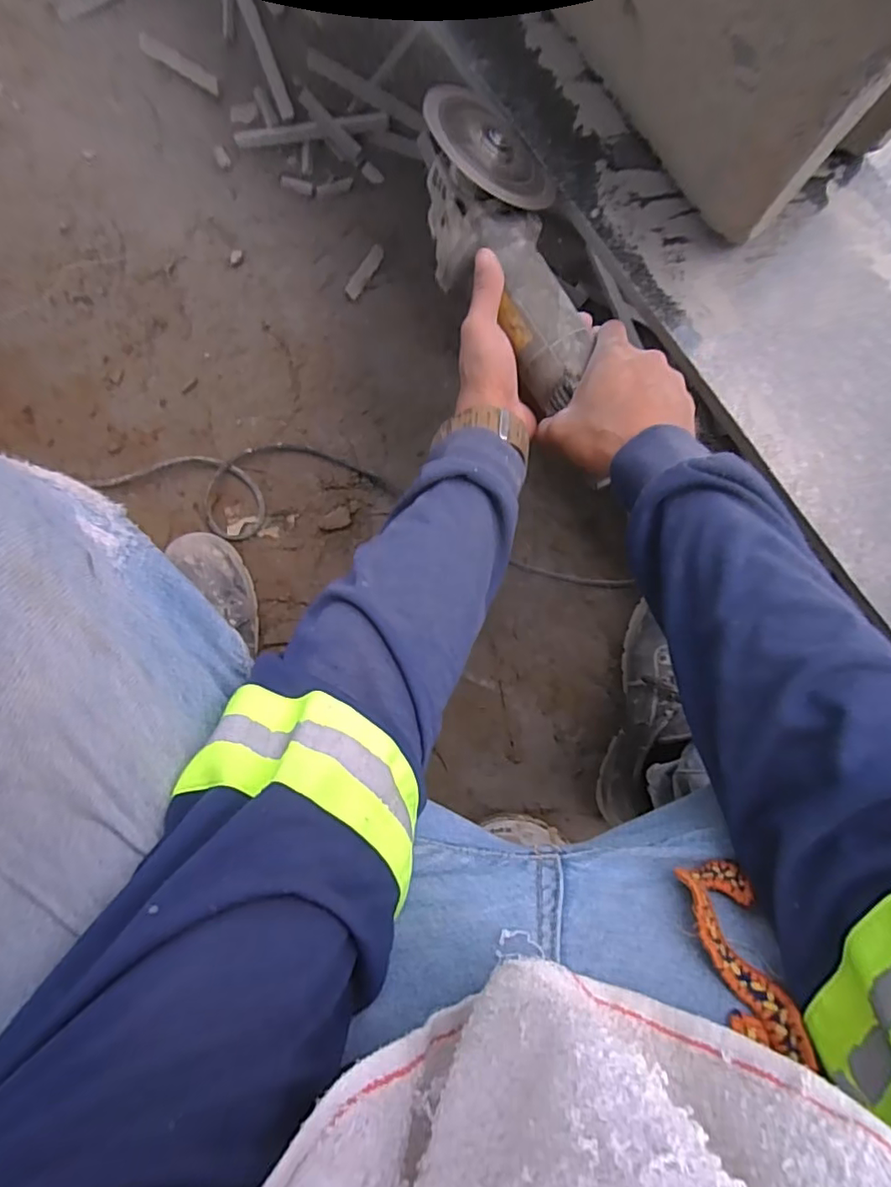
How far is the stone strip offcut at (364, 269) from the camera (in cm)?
67.6
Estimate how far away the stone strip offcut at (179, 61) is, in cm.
67.5
